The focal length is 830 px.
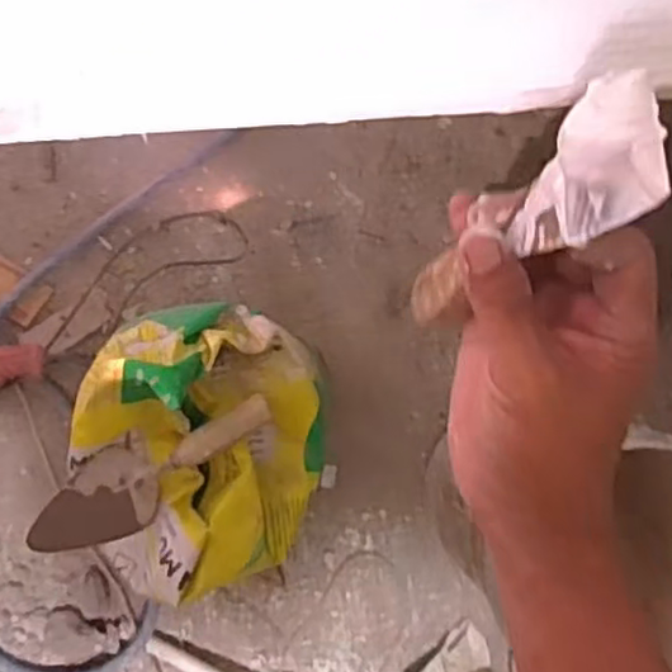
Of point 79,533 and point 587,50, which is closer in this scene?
point 587,50

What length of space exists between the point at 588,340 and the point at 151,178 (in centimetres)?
97.0

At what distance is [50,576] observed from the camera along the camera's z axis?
1.24 m

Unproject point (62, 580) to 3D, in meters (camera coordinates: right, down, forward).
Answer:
(-0.391, 0.338, 1.240)

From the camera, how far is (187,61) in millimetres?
302

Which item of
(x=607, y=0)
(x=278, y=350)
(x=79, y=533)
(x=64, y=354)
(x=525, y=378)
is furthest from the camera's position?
(x=64, y=354)

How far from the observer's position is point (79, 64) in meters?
0.29

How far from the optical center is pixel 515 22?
31.0cm

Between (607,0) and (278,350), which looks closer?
(607,0)

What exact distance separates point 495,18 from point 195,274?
98.0 cm

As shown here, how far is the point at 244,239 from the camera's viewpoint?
49.15 inches

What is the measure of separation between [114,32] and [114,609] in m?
1.09

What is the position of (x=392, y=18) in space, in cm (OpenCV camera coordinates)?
(2.2, -12.2, 30.7)

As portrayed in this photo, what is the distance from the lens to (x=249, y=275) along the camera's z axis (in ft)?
4.13

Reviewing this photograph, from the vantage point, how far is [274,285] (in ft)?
4.18

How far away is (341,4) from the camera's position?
0.31m

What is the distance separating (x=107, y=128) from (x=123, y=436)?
655 mm

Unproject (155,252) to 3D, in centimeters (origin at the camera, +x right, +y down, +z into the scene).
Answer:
(-27.2, -12.7, 123.4)

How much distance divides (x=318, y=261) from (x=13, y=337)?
46.3cm

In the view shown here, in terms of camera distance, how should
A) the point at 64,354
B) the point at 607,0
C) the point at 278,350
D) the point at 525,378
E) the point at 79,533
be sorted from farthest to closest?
1. the point at 64,354
2. the point at 278,350
3. the point at 79,533
4. the point at 525,378
5. the point at 607,0

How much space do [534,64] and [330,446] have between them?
105.5 cm

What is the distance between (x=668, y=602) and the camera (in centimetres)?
117.7

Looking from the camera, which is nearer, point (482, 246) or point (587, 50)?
point (587, 50)
